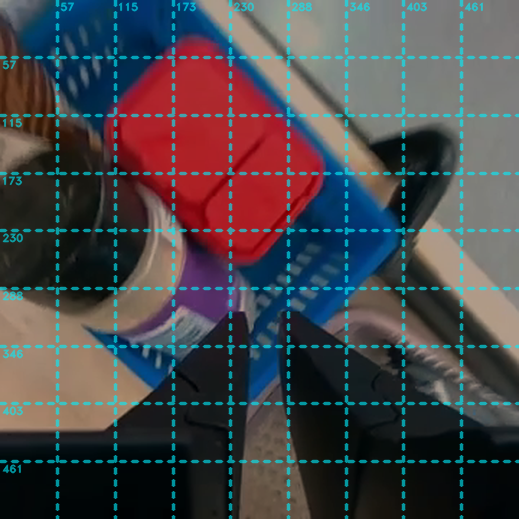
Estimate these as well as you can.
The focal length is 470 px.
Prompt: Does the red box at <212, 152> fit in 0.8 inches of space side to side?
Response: no

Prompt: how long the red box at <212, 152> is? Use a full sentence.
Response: The true length of the red box at <212, 152>, not its pixel size, is 2.6 inches.

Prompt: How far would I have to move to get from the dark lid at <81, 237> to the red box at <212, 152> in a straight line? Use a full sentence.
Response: The distance separating the dark lid at <81, 237> and the red box at <212, 152> is roughly 2.1 inches.

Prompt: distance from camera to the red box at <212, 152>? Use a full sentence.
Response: From the viewpoint of this photo, the red box at <212, 152> is 5.8 inches away.

